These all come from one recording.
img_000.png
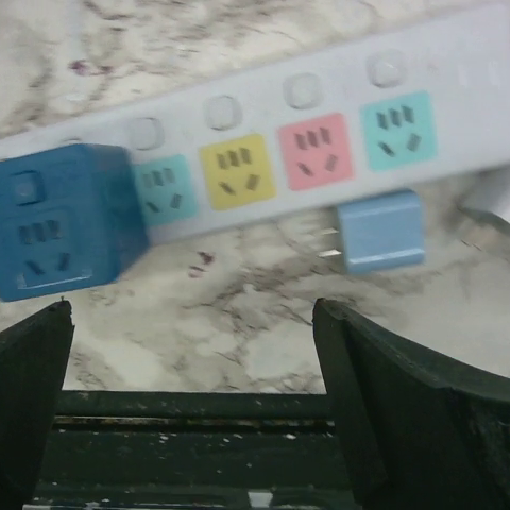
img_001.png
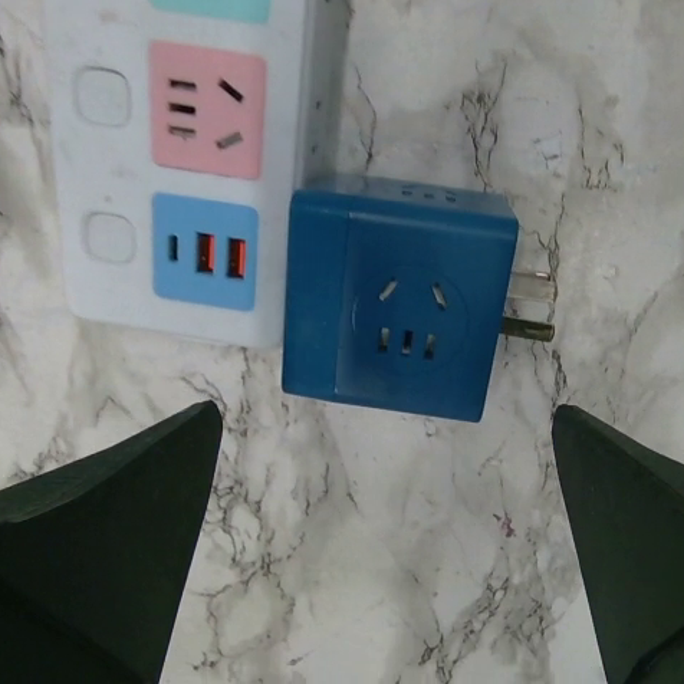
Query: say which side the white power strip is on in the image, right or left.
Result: left
